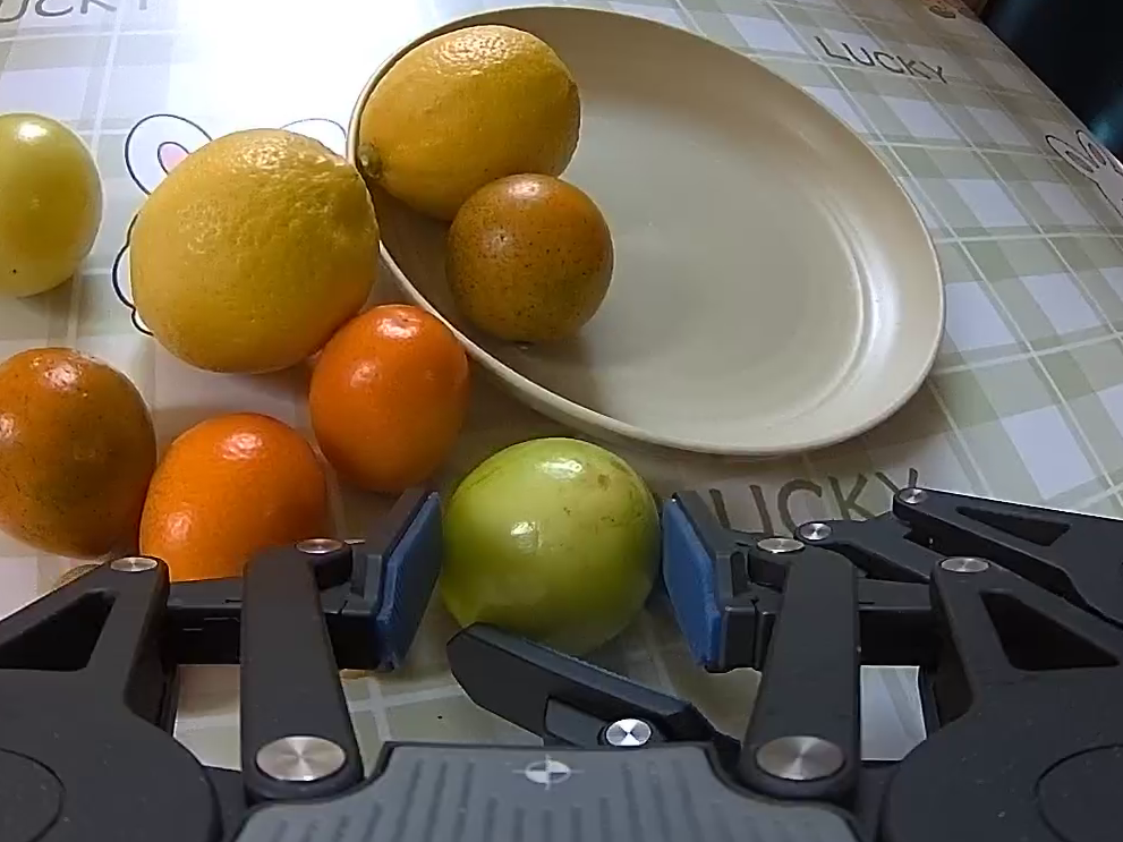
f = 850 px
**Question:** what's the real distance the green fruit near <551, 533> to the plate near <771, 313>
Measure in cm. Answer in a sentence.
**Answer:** A straight line from the green fruit near <551, 533> to the plate near <771, 313> would be 14.4 cm long.

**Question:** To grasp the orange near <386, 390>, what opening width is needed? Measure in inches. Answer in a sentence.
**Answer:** To fit around the orange near <386, 390>, the fingers should spread 1.3 in.

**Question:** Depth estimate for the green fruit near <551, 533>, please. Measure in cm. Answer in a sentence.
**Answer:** Measured from the camera, the green fruit near <551, 533> is 14.4 cm away.

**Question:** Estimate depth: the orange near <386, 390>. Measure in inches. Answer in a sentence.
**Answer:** The range from the camera to the orange near <386, 390> is 6.8 in.

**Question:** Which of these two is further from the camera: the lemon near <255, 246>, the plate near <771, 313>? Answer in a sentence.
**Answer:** In this photo, of the lemon near <255, 246> and the plate near <771, 313>, the more distant one is the plate.

